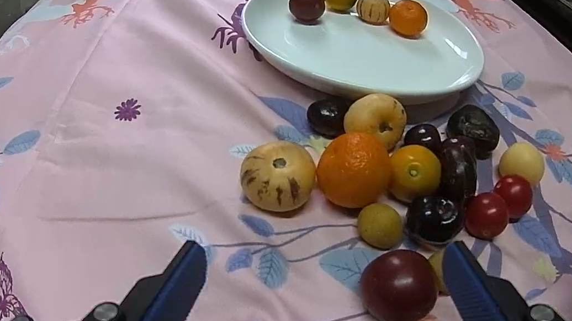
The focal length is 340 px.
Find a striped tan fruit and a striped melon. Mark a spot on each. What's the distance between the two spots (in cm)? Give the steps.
Striped tan fruit: at (373, 7), depth ≈ 36.6 cm
Striped melon: at (277, 177), depth ≈ 19.1 cm
Gap across the image ≈ 20.0 cm
Depth gap = 36.6 − 19.1 = 17.5 cm
Distance = √(gap across the image² + depth gap²) = √(20.0² + 17.5²) = 26.6 cm
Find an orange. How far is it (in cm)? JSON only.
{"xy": [407, 18], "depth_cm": 35.7}
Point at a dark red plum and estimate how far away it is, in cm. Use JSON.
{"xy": [399, 287], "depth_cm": 14.9}
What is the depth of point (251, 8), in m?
0.33
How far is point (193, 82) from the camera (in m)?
0.28
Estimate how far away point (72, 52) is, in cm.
30.2
